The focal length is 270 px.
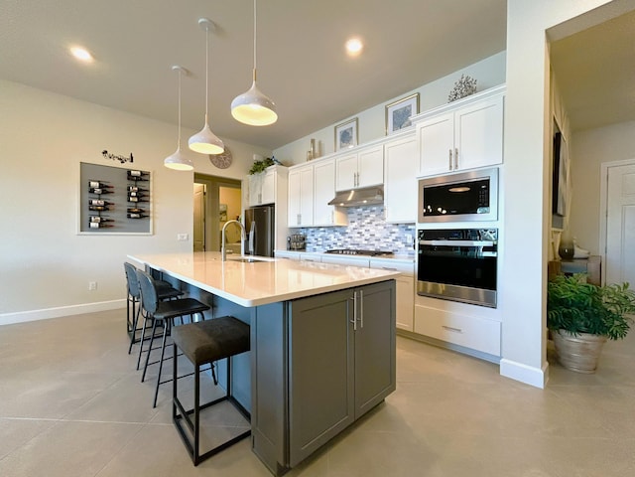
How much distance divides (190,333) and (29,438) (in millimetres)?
1026

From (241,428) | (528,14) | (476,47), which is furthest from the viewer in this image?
(476,47)

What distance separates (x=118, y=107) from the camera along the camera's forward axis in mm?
3973

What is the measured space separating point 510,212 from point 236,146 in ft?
15.4

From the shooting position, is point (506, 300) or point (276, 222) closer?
point (506, 300)

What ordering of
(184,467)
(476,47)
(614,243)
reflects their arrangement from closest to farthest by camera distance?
(184,467), (476,47), (614,243)

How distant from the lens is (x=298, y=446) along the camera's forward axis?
123cm

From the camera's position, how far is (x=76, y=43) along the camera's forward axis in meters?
2.61

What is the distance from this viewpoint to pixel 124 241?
162 inches

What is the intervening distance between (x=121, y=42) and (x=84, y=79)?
1.11 m

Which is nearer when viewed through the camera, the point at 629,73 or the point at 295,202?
the point at 629,73

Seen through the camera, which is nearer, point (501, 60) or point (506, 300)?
point (506, 300)

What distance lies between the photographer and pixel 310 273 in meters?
1.78

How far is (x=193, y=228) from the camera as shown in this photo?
202 inches

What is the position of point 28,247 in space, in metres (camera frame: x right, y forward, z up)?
(-3.69, 3.47, -0.12)

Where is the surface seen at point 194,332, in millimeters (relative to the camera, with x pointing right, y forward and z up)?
(-687, 1522, -526)

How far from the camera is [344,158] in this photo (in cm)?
397

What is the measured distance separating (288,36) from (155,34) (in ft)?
3.97

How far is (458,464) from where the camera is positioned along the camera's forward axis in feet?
4.32

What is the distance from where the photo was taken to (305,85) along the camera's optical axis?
3344mm

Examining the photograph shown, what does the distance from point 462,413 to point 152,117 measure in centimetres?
528

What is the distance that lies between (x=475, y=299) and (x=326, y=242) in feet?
8.78

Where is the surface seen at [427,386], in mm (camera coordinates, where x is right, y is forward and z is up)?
(815, 2020, -1096)
